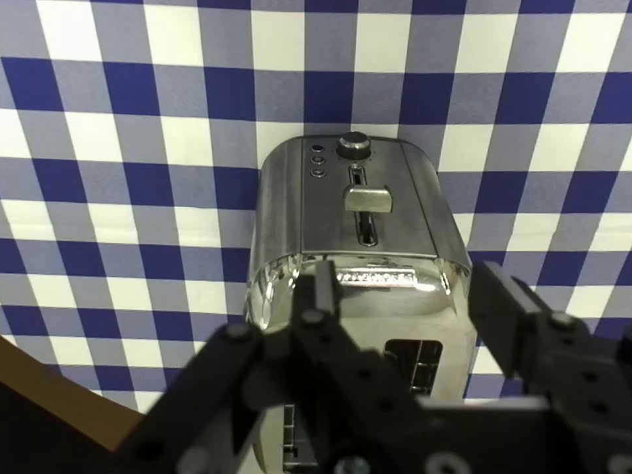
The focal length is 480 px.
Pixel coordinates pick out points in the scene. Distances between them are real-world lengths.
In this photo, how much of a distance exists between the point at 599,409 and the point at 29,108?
455 mm

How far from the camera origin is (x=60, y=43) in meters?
0.379

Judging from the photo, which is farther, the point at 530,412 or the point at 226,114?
the point at 226,114

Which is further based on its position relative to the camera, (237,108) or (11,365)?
(11,365)

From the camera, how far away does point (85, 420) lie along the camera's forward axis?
2.907ft

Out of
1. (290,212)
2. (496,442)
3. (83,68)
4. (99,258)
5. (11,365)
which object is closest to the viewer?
(496,442)

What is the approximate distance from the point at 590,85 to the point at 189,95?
0.328m

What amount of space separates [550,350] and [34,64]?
0.427 meters

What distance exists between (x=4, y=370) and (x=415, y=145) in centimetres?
81.4

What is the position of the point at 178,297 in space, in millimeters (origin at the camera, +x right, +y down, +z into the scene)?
(-146, 65, 512)

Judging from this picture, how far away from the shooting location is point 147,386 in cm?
58.3

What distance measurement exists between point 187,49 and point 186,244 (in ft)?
0.603

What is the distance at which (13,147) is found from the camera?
42.5cm

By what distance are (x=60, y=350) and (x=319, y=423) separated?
21.15 inches

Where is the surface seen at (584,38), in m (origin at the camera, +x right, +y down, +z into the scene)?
(0.208, -0.153, 0.374)

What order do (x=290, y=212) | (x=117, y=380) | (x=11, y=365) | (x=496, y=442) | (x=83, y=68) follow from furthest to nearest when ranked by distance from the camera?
1. (x=11, y=365)
2. (x=117, y=380)
3. (x=83, y=68)
4. (x=290, y=212)
5. (x=496, y=442)

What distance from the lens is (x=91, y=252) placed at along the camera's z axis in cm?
48.2

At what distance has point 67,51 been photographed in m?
0.382

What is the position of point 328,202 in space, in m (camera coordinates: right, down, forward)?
(0.008, -0.023, 0.323)

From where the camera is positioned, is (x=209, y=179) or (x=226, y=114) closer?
(x=226, y=114)

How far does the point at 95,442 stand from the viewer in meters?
0.887

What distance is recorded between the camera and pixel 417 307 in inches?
10.68

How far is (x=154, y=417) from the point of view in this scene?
9.0 centimetres
